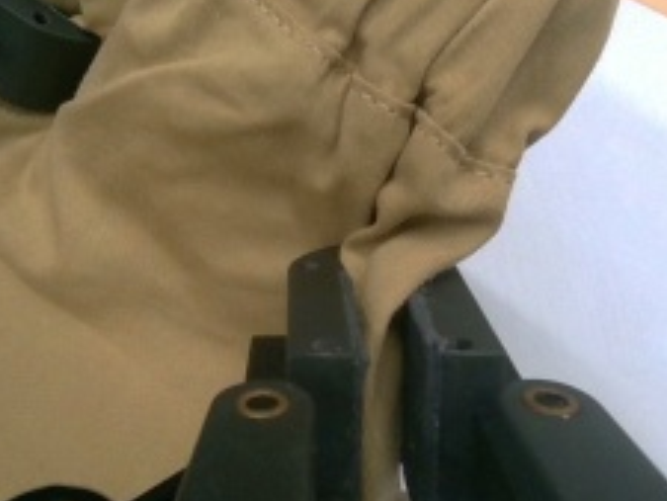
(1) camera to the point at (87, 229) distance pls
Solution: 113 mm from the camera.
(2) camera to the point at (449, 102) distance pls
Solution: 87 mm from the camera.
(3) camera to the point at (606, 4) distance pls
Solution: 89 mm from the camera.
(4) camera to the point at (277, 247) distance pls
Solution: 105 mm from the camera.
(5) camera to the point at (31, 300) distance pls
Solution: 124 mm from the camera.
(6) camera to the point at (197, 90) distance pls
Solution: 95 mm from the camera.
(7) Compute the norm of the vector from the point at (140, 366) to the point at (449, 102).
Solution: 74 mm or so.
